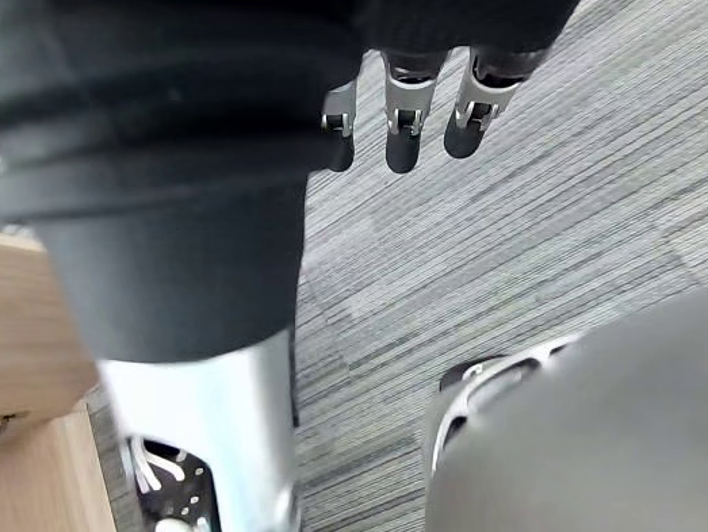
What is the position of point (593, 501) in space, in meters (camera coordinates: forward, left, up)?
(0.123, -0.071, -0.070)

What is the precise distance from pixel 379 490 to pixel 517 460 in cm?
51.6

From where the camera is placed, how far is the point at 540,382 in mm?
173

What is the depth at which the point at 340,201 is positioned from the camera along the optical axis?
67.2cm

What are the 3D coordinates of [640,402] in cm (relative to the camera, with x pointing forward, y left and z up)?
(14.3, -9.8, -4.7)

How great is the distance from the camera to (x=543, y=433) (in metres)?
0.149

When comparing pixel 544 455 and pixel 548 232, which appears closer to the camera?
pixel 544 455

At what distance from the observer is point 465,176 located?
0.608 metres

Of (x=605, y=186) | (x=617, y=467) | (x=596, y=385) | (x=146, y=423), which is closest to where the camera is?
(x=146, y=423)

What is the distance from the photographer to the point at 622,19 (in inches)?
22.14

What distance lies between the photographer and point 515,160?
58.6cm

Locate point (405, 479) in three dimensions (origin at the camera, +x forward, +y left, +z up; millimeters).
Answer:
(582, -73, -305)

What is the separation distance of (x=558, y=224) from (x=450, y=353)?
0.753 ft

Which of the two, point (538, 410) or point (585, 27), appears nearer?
point (538, 410)

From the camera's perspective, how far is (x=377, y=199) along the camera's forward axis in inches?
25.63

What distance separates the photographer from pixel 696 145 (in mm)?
517

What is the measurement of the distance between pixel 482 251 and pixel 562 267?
0.337 feet

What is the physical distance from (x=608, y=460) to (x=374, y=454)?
522 millimetres

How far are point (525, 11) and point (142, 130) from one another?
64 mm

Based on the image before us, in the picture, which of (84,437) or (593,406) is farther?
(84,437)

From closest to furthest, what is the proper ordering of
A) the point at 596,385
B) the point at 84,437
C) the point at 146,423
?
the point at 146,423 < the point at 596,385 < the point at 84,437

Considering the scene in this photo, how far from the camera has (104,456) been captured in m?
0.777

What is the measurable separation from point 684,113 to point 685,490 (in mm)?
583
